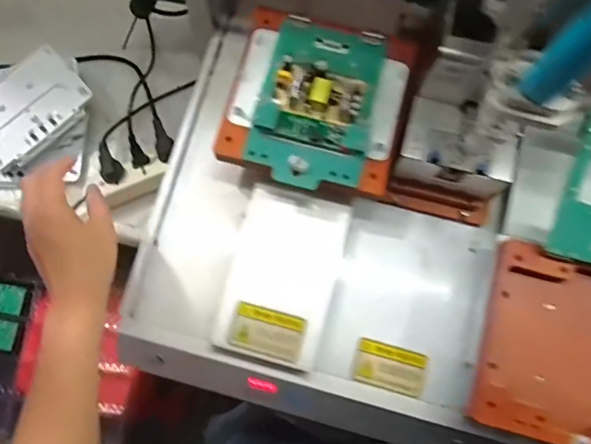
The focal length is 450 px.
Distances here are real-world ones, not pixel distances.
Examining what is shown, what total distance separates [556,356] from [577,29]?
12.85 inches

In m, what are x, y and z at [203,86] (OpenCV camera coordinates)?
(-0.126, -0.180, 0.613)

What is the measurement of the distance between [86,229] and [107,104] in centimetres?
41.8

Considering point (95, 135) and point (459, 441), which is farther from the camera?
point (95, 135)

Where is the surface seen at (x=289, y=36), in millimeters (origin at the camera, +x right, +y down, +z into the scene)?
(-10, -219, 557)

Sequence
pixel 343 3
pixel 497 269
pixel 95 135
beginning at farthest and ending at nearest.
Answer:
pixel 95 135 > pixel 343 3 > pixel 497 269

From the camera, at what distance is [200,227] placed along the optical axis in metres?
0.556

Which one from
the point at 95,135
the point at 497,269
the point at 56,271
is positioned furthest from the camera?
the point at 95,135

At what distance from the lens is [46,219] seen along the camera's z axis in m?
0.404

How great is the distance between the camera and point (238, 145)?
0.518 meters

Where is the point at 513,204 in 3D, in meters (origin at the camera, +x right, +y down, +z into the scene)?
(0.256, -0.018, 0.554)

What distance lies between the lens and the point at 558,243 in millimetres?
487

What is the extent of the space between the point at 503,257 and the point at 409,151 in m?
0.154

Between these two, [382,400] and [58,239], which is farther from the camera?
[382,400]

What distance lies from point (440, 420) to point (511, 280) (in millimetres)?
175

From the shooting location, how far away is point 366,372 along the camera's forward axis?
0.513 meters

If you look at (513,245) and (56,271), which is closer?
(56,271)

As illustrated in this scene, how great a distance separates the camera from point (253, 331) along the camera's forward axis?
497mm

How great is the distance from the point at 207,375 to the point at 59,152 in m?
0.438

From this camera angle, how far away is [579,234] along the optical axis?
0.484 m

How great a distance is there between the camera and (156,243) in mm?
545

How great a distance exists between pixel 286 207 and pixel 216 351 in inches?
7.52

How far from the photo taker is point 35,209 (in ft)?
1.336
